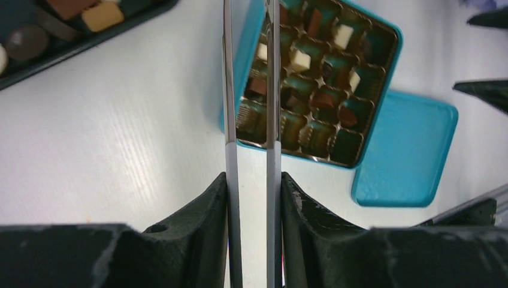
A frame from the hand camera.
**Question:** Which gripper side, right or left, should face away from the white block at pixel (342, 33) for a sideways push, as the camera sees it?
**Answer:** Left.

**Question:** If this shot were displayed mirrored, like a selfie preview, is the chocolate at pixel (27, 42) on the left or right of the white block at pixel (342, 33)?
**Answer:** Right.

